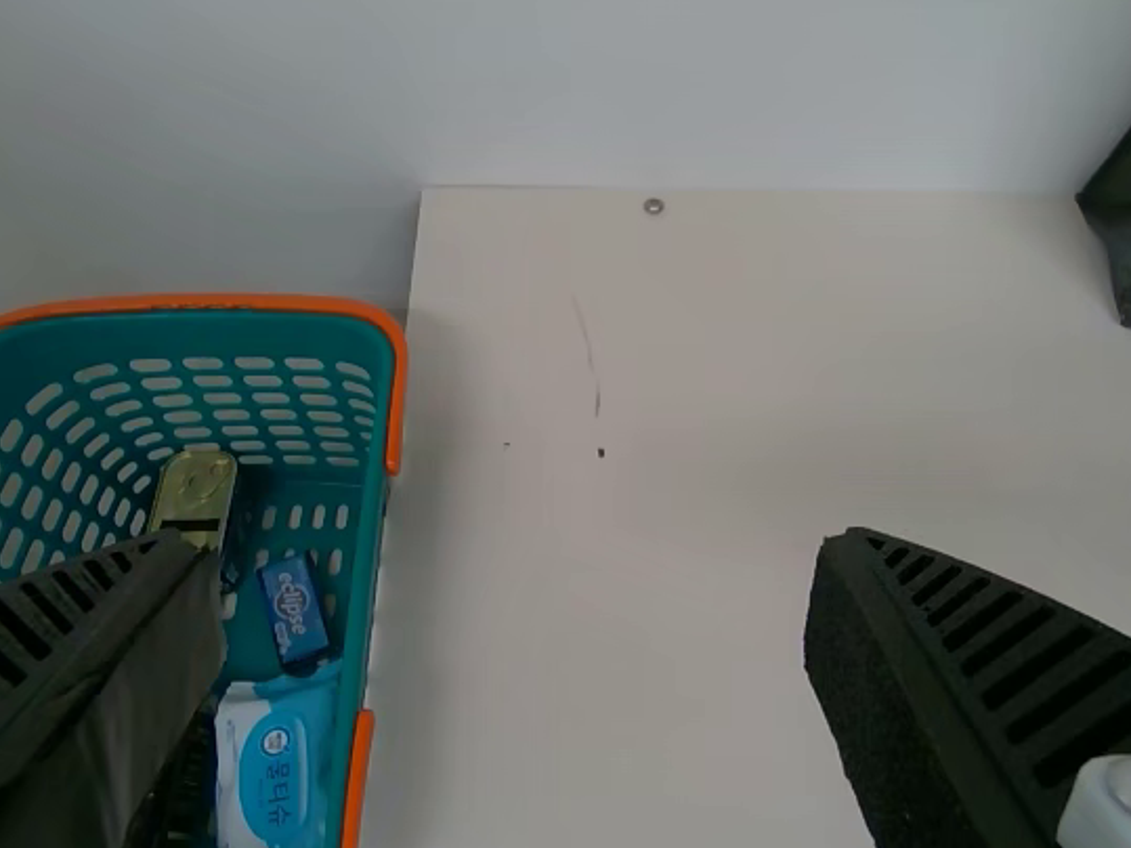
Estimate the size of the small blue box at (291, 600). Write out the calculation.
Physical span ≈ 8.3 cm
Edge pixels: (281, 562), (311, 671)
Span in pixels = √((311 − 281)² + (671 − 562)²) = 113 px
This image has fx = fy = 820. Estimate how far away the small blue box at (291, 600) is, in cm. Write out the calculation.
Depth = focal length × physical span ÷ span in pixels = 820 × 8.3 ÷ 113 = 60.2 cm
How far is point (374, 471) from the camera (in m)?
0.422
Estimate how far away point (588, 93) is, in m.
0.525
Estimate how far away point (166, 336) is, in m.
0.512
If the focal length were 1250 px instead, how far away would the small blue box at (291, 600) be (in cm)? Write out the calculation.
Depth = focal length × physical span ÷ span in pixels = 1250 × 8.3 ÷ 113 = 91.8 cm
